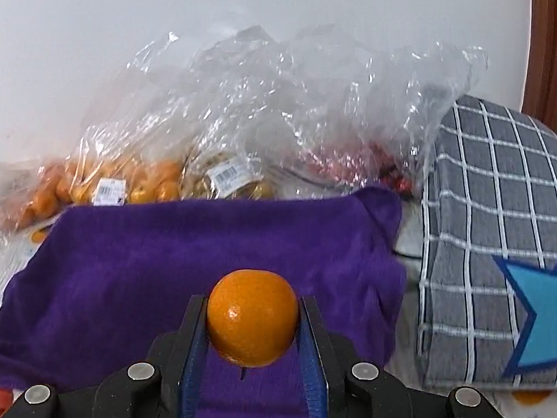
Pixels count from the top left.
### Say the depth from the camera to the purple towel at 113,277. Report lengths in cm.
Approximately 32.5 centimetres

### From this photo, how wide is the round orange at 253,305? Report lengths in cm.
Approximately 3.0 centimetres

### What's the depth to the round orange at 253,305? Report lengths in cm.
Approximately 10.5 centimetres

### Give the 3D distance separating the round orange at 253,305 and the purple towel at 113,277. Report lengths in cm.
Approximately 26.3 centimetres

